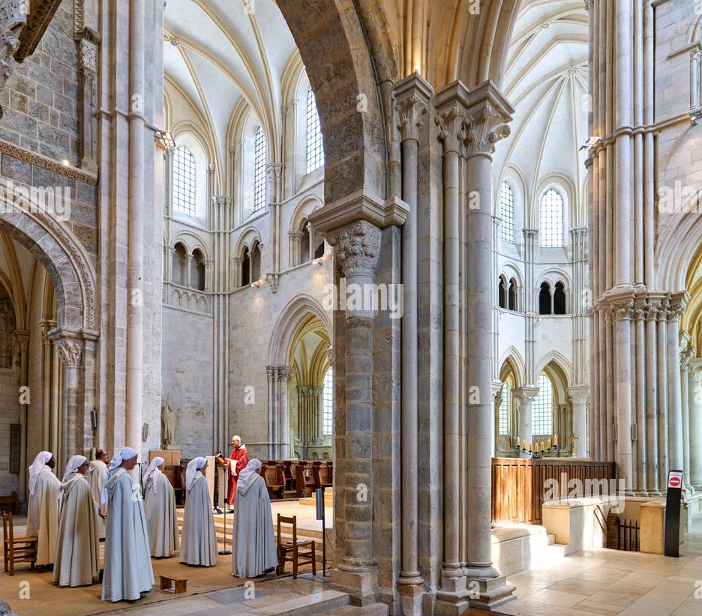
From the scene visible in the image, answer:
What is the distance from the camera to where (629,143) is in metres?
13.6

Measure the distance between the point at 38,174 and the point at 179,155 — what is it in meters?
14.8

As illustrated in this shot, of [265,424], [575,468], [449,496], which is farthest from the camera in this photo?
[265,424]

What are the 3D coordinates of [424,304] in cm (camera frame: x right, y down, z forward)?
(83, -3, 664)

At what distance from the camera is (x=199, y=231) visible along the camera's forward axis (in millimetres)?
25857

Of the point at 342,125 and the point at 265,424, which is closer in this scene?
the point at 342,125

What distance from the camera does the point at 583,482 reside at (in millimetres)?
11224

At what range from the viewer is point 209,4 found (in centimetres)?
2174

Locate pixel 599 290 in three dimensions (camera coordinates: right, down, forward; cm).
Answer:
(595, -41, 1401)

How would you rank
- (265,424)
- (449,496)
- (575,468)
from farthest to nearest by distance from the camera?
(265,424), (575,468), (449,496)

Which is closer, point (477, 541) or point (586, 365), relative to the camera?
point (477, 541)

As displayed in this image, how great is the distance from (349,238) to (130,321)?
23.5 feet

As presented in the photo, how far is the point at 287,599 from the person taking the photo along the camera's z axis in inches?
232

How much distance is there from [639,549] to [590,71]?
11.3 metres

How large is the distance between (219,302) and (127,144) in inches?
536

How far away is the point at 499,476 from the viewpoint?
10.1 meters

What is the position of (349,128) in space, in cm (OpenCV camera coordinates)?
(-2, -204, 681)

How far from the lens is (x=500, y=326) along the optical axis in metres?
27.0

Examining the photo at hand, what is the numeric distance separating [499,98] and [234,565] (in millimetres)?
6477

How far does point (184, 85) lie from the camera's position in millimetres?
25266

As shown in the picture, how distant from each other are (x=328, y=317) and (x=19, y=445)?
10.2 meters

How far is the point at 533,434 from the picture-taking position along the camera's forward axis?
3087 centimetres
